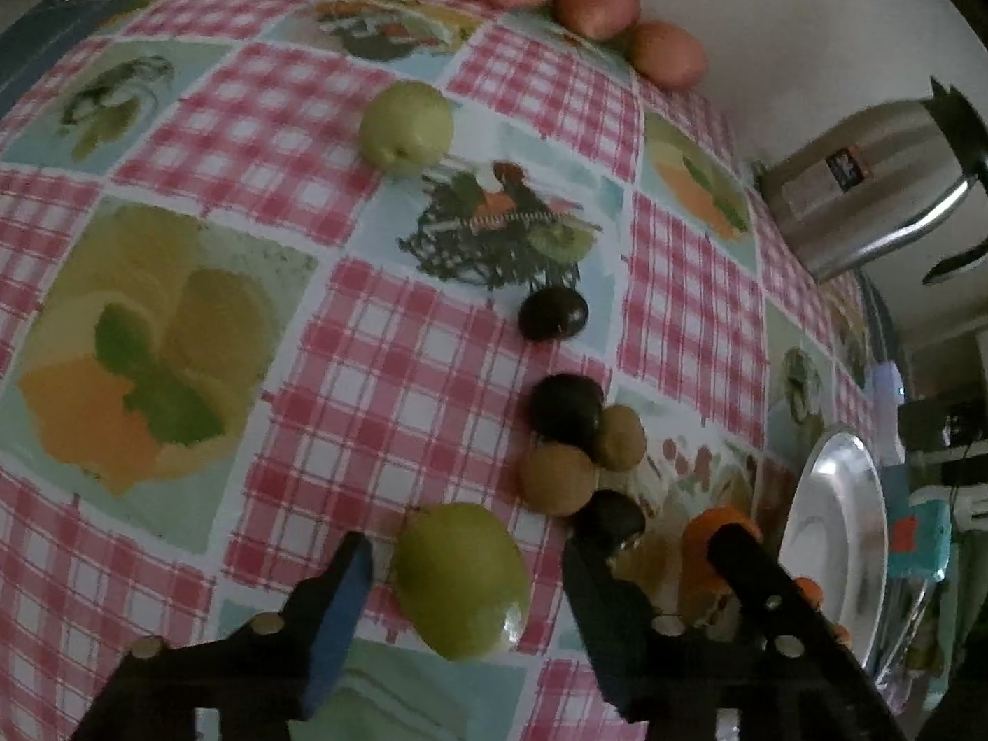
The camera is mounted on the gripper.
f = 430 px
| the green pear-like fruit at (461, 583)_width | 3.9 cm |
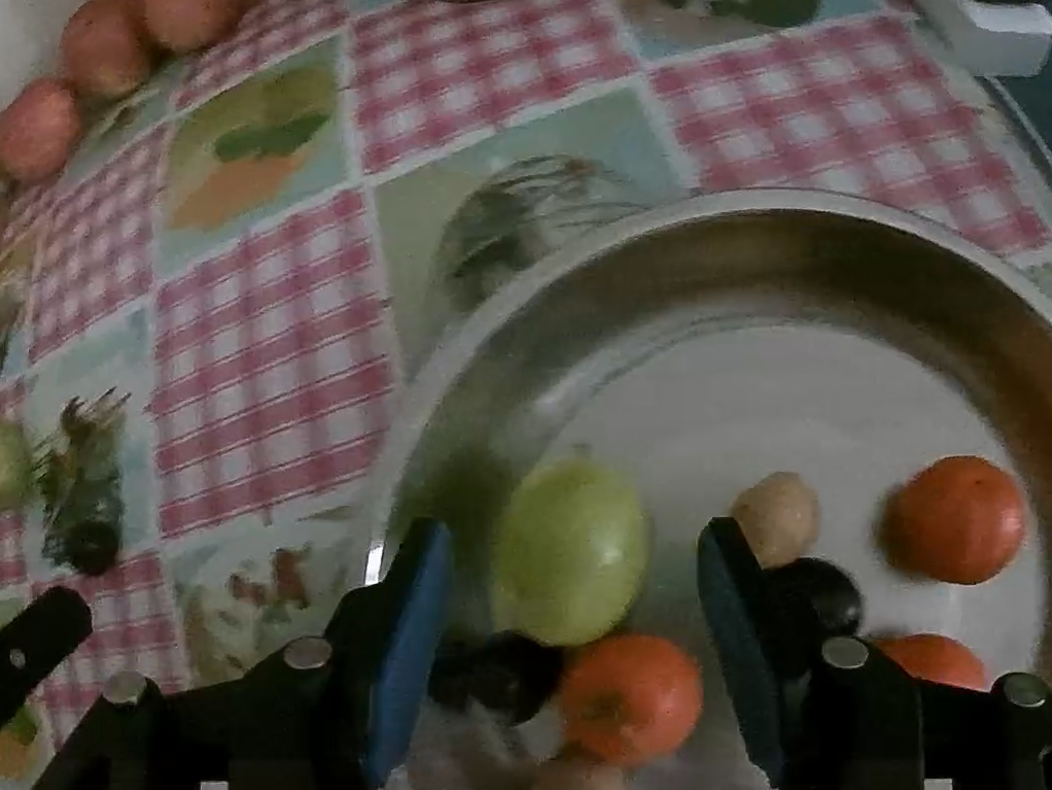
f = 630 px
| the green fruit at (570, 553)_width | 4.2 cm |
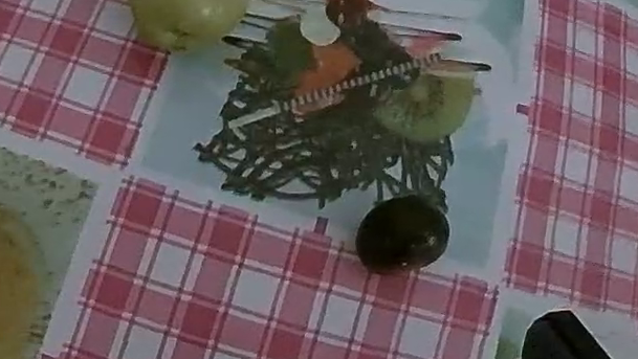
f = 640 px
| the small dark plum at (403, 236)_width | 2.8 cm |
